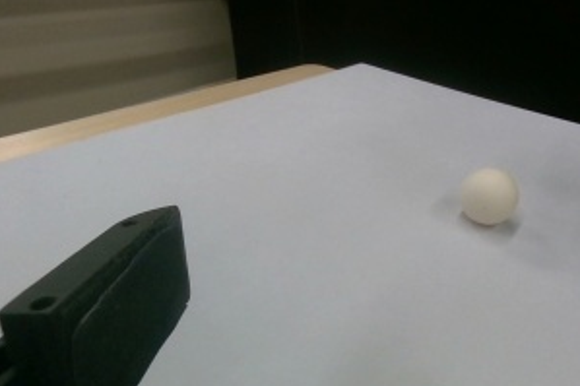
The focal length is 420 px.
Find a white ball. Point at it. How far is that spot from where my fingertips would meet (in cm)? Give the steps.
Where the fingertips would meet: at (381, 222), depth ≈ 11.4 cm
White ball: at (489, 193), depth ≈ 28.4 cm
Ahead = object depth − fingertip depth = 28.4 − 11.4 = 17.0 cm
Right of the fingertips ≈ 8.8 cm
Down from the fingertips ≈ -0.8 cm
Total distance = √(ahead² + right² + down²) = √(17.0² + 8.8² + (-0.8)²) = 19.2 cm
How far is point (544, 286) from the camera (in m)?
0.256
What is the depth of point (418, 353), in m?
0.209
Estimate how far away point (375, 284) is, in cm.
24.9
